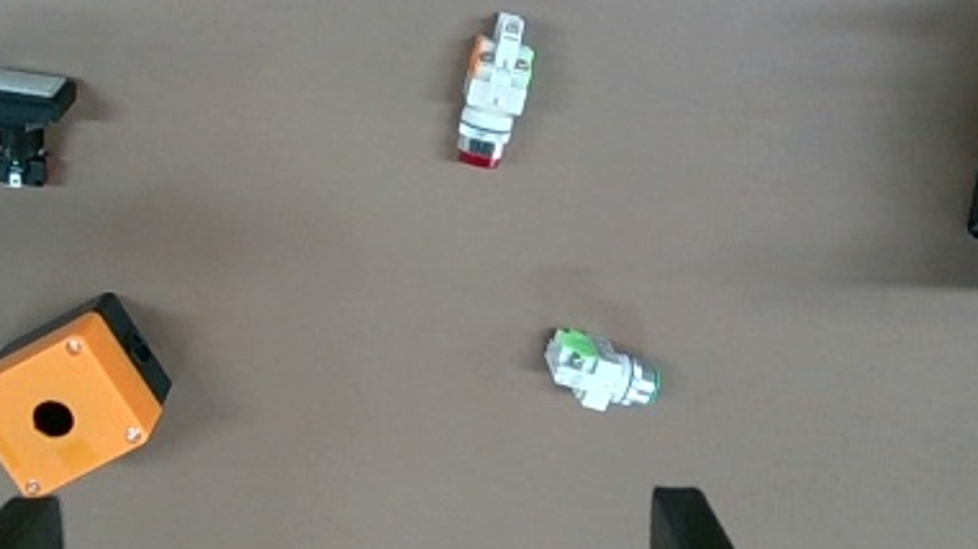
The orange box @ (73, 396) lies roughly 404 millimetres from the fingertips.
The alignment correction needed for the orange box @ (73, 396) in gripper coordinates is 176 millimetres to the left and 104 millimetres down.
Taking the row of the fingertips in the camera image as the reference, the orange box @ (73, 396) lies above it.
